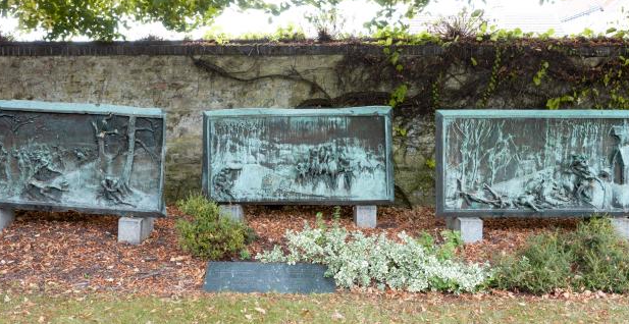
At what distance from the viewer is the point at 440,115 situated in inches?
320

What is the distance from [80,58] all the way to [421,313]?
7320mm

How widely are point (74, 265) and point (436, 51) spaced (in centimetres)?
637

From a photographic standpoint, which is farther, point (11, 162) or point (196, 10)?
point (196, 10)

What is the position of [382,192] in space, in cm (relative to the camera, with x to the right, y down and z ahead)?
(94, 42, 885)

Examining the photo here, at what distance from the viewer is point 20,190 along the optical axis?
7.83m

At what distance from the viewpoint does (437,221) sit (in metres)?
9.30

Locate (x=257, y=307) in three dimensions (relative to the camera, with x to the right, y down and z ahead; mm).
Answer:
(-510, 1297, 5681)

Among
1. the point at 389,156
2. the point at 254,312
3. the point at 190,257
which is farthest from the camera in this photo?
the point at 389,156

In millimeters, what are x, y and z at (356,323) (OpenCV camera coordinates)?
(347, 1345, 5319)

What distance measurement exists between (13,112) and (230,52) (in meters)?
3.65

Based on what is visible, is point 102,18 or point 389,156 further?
point 102,18

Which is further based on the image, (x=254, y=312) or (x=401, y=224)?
(x=401, y=224)

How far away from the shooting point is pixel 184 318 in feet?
17.6

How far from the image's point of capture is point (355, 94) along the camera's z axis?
1036 cm

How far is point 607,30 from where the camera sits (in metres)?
10.4

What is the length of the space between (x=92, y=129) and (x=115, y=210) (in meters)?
1.03

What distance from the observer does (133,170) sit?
7765mm

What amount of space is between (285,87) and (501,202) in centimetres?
396

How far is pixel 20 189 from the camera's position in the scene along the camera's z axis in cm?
783

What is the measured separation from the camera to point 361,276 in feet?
21.0

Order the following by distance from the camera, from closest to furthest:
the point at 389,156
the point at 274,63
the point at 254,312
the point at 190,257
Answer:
the point at 254,312 → the point at 190,257 → the point at 389,156 → the point at 274,63

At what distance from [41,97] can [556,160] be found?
25.9 ft
